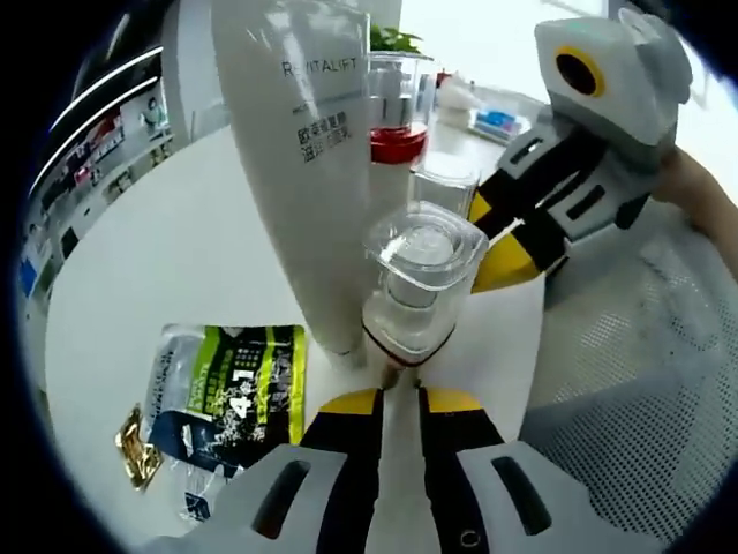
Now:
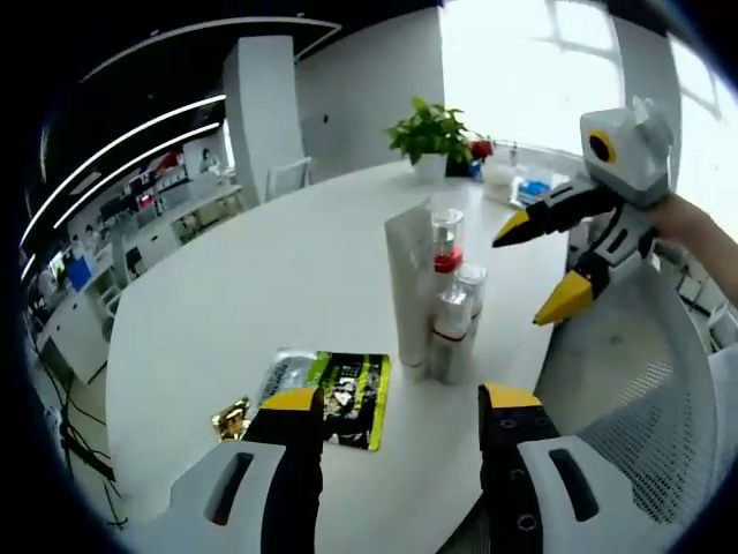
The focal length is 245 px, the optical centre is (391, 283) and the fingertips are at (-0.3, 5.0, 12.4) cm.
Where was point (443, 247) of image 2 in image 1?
[390, 113]
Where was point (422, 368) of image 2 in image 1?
[357, 355]
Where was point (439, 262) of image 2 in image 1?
[382, 141]
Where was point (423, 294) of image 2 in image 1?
[342, 211]
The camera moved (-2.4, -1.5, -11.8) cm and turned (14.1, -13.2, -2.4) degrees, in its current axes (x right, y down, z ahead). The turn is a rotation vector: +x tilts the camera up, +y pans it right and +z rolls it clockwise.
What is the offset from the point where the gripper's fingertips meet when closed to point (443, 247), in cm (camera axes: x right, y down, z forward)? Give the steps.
Same point in image 1: (390, 113)
Lens distortion: too large to triangulate
Depth ≈ 21.1 cm
Right of the camera = (x - centre x) × depth / focal length = (443 - 391) × 21.1 / 245 = 4.5 cm
Down from the camera = (y - centre y) × depth / focal length = (247 - 283) × 21.1 / 245 = -3.1 cm
From the fingertips = (right, down, depth) - fingertips = (4.5, -3.1, 21.1) - (-0.3, 5.0, 12.4) = (4.8, -8.1, 8.7) cm
Between the fingers? no
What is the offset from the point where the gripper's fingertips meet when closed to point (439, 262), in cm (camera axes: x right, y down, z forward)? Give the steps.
Same point in image 1: (382, 141)
Lens distortion: too large to triangulate
Depth ≈ 21.1 cm
Right of the camera = (x - centre x) × depth / focal length = (439 - 391) × 21.1 / 245 = 4.1 cm
Down from the camera = (y - centre y) × depth / focal length = (262 - 283) × 21.1 / 245 = -1.8 cm
From the fingertips = (right, down, depth) - fingertips = (4.1, -1.8, 21.1) - (-0.3, 5.0, 12.4) = (4.4, -6.8, 8.7) cm
Between the fingers? no
